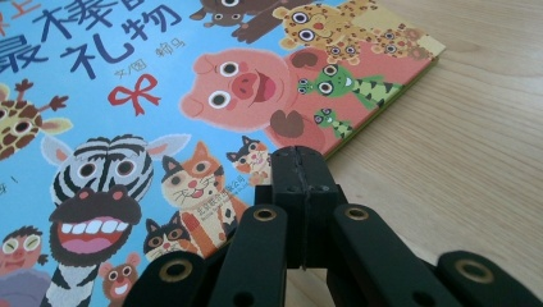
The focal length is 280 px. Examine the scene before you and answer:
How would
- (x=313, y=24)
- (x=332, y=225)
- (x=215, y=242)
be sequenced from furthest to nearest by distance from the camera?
1. (x=313, y=24)
2. (x=215, y=242)
3. (x=332, y=225)

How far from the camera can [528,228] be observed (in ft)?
0.33

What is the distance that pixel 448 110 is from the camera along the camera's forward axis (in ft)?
0.43

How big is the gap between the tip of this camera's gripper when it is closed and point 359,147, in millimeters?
40

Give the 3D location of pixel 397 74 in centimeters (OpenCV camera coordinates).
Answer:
(6.1, -3.8, 13.3)

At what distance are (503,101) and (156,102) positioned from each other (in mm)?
160

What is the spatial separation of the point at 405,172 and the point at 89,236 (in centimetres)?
12.5

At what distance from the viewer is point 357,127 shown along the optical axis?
13.2cm

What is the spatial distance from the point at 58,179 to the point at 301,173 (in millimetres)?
93

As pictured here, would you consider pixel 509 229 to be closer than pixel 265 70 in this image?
Yes

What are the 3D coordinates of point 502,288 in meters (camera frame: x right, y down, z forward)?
(0.040, 0.023, 0.047)

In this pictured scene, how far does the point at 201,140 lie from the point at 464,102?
12.3 centimetres

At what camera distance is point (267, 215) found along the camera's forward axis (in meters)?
0.07

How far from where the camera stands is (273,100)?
0.12 meters

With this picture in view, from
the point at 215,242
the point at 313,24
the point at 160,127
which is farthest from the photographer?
the point at 313,24

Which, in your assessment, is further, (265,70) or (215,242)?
(265,70)

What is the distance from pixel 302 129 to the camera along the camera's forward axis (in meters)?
0.11

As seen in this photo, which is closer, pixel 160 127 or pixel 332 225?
pixel 332 225

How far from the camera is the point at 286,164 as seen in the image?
8.3cm

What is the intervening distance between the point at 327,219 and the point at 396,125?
8.3 cm

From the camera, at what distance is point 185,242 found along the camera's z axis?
90mm

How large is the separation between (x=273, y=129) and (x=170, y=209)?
0.155ft

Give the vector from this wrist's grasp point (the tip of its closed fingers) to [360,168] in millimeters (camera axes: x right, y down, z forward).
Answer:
(32, 0, 14)

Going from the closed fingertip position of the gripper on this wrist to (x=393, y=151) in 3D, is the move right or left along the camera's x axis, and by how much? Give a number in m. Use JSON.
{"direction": "right", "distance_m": 0.047}

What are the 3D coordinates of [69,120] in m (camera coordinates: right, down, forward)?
(-0.090, -0.015, 0.124)

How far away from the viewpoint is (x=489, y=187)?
0.11 m

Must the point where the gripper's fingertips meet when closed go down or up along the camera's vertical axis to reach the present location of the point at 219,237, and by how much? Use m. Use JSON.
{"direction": "down", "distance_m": 0.021}
